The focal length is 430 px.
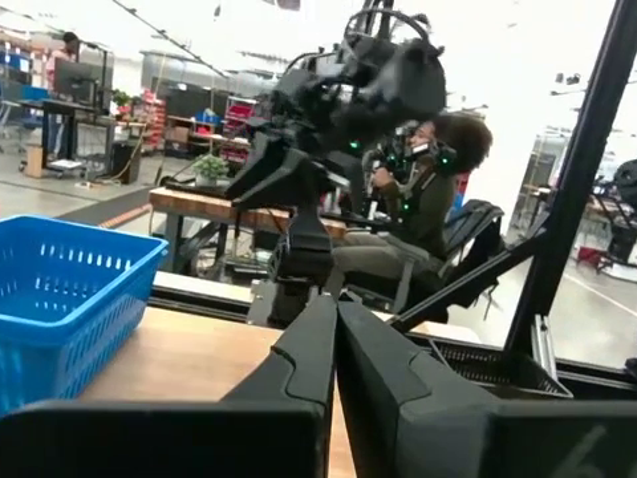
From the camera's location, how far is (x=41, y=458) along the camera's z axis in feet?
0.108

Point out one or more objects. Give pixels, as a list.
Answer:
- blue basket (7, 312)

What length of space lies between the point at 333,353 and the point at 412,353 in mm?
13

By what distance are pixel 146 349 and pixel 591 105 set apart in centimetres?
62.1

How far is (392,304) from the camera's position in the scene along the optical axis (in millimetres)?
1799

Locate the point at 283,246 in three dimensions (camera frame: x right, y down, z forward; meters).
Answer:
(-0.052, 0.011, 0.633)

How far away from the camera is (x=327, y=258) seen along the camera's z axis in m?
0.637

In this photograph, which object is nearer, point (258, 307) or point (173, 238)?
point (258, 307)

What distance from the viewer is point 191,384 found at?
257 millimetres

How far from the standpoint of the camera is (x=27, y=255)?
1.022 feet

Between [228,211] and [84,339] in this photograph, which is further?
[228,211]

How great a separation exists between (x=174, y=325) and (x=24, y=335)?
153 mm

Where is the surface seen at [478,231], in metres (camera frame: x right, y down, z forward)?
(0.727, -0.033, 1.985)

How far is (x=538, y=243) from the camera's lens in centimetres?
62.8

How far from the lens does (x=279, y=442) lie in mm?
34

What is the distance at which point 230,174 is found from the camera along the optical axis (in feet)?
6.354

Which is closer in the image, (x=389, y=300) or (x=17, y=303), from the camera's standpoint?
(x=17, y=303)
